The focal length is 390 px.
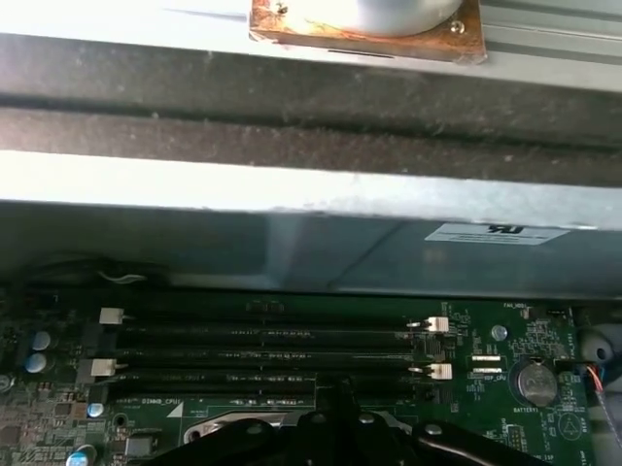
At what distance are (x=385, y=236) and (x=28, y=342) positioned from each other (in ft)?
0.545

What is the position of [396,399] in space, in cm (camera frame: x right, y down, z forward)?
(4.0, 7.6, 17.9)

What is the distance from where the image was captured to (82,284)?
6.92 inches

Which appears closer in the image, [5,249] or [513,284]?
[5,249]

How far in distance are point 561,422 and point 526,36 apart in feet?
0.834

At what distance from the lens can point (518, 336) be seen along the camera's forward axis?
0.196 meters

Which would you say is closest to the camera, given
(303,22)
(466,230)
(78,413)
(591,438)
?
(466,230)

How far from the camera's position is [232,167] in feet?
0.136

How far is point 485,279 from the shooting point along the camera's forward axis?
15.4 cm

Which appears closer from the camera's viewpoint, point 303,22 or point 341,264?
point 341,264

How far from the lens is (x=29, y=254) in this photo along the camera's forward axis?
0.136 meters

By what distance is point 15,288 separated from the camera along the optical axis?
0.565 ft

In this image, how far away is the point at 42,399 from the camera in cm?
16.2

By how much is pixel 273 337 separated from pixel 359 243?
94 millimetres

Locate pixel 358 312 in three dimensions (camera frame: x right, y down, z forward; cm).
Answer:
(2.3, 3.7, 18.8)

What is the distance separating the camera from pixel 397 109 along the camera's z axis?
4.4 centimetres

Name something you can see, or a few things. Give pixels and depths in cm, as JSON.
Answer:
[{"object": "coin battery", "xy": [535, 383], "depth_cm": 18.4}]
